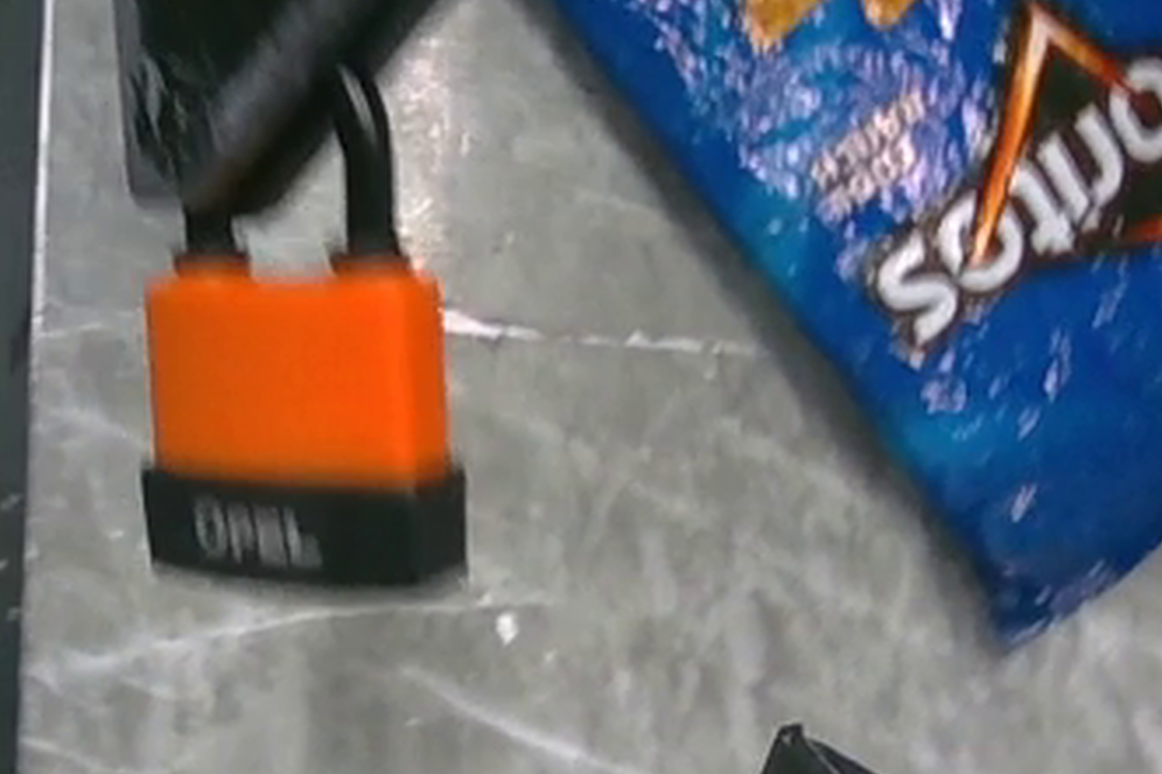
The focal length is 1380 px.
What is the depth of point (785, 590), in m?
0.410
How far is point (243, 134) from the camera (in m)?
0.174
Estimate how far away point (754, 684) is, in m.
0.408
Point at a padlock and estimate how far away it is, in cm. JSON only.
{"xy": [306, 467], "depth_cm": 17.7}
